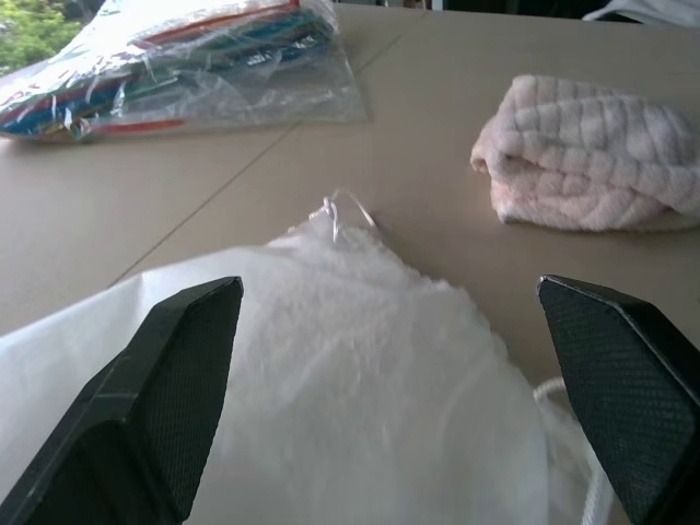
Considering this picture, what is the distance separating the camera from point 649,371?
0.065 m

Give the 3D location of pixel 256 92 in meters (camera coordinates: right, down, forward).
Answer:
(-0.088, -0.162, 0.405)

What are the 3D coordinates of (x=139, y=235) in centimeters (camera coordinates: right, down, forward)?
(-14.2, -1.9, 28.9)

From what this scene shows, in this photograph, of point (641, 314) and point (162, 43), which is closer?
point (641, 314)

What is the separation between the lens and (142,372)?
2.41 inches

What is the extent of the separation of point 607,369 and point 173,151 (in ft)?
1.233

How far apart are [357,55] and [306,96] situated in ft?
0.329

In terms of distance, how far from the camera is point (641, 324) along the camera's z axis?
6.9cm

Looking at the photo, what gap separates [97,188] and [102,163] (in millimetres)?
42

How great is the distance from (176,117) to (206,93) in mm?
36

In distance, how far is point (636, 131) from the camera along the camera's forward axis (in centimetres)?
23.4

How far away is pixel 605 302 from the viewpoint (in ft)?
0.248

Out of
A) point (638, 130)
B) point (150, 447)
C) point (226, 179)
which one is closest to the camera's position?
point (150, 447)

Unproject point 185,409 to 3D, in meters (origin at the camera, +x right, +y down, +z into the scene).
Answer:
(-0.027, 0.024, 0.069)

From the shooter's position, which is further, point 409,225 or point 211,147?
point 211,147

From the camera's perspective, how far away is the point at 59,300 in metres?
0.243

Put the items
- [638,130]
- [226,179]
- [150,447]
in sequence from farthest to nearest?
[226,179]
[638,130]
[150,447]

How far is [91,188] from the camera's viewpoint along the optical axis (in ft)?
1.123

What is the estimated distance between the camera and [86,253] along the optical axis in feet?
0.919

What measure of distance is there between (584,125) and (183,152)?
304mm

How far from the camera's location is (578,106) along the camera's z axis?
0.251 m

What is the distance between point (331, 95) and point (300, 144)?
0.077 m

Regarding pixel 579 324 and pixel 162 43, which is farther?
pixel 162 43
